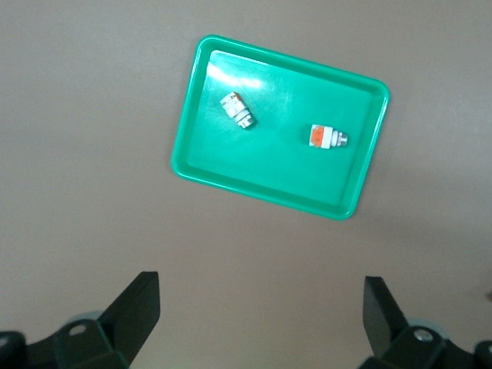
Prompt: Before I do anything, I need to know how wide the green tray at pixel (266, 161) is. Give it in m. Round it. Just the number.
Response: 0.34

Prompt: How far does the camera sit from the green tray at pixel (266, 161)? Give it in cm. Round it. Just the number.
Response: 63

